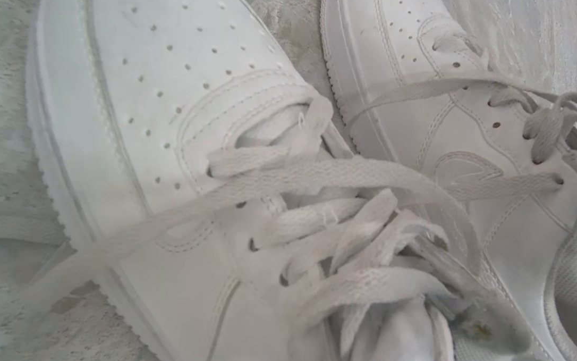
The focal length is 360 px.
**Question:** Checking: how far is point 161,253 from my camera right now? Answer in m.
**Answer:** 0.128 meters

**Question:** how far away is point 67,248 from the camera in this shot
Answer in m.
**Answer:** 0.150 meters

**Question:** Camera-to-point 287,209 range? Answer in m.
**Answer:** 0.120 meters

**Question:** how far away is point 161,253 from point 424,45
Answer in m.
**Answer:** 0.161 meters

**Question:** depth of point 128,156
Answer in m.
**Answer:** 0.138 meters

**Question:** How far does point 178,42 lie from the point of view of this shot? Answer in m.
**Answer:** 0.156 meters

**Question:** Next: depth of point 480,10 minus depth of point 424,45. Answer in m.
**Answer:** 0.160 meters

